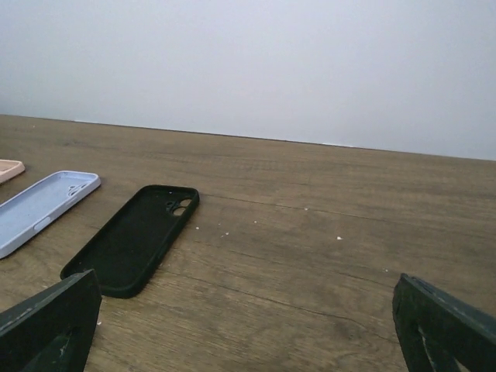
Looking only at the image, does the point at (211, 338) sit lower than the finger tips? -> Yes.
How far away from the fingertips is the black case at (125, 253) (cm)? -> About 22.3 cm.
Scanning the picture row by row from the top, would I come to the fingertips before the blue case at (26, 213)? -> No.
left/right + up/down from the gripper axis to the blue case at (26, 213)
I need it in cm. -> Left by 25.9 cm, down by 10.4 cm.
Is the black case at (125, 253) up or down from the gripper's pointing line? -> Down.
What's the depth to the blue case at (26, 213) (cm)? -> About 34.6 cm.
